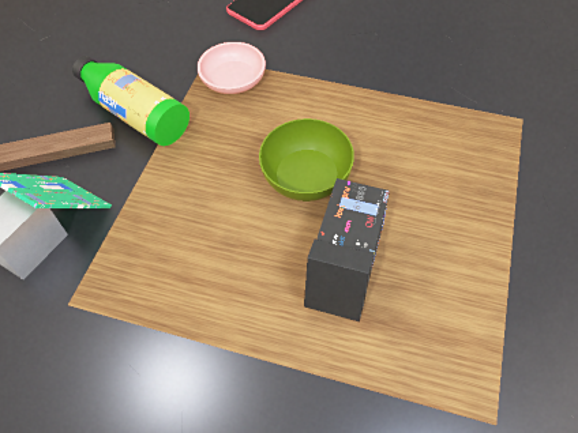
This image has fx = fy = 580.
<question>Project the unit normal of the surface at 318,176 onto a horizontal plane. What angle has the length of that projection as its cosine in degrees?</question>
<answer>90 degrees.</answer>
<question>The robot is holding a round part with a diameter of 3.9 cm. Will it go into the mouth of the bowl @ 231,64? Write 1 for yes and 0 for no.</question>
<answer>1</answer>
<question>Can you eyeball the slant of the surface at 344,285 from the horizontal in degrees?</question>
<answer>77 degrees.</answer>
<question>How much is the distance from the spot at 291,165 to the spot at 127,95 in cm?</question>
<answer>20.0 cm.</answer>
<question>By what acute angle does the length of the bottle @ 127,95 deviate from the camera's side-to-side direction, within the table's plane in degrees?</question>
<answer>39 degrees.</answer>
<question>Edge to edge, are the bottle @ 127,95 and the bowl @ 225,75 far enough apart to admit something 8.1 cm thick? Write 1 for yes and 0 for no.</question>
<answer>0</answer>
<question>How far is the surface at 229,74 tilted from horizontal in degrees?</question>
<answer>0 degrees.</answer>
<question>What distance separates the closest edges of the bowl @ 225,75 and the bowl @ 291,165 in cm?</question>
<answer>9.2 cm.</answer>
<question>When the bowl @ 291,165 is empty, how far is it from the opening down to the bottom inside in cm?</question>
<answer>3.4 cm.</answer>
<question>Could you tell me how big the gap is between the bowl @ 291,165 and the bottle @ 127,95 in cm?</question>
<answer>10.6 cm.</answer>
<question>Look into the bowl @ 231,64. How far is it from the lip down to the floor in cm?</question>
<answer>1.9 cm.</answer>
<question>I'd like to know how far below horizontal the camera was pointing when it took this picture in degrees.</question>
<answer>58 degrees.</answer>
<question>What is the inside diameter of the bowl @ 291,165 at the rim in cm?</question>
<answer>9.7 cm.</answer>
